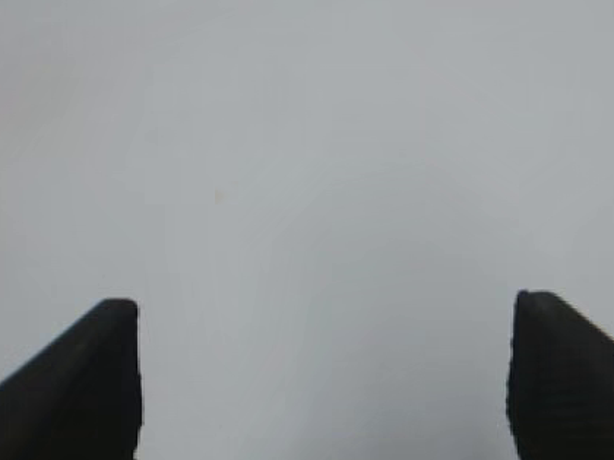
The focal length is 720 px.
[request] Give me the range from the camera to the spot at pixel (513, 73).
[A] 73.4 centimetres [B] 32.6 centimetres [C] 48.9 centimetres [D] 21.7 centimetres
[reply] [C] 48.9 centimetres
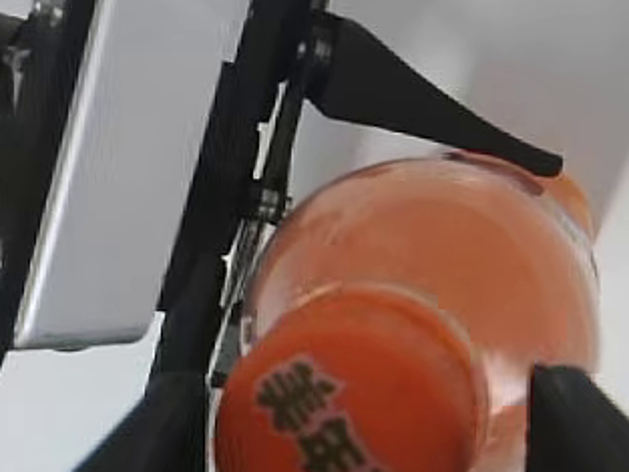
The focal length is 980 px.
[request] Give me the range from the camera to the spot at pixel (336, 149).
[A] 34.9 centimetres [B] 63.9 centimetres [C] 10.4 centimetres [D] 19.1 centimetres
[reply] [A] 34.9 centimetres
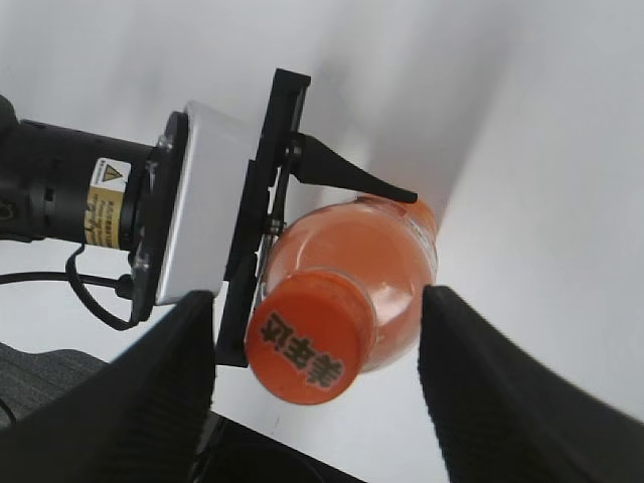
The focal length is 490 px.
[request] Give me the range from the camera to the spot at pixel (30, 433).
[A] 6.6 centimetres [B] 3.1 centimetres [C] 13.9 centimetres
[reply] [A] 6.6 centimetres
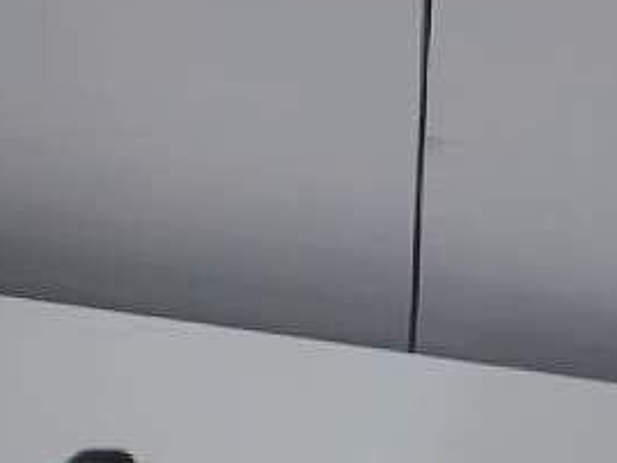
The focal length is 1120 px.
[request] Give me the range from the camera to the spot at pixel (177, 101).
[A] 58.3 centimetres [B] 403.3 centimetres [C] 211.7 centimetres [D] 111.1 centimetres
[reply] [A] 58.3 centimetres
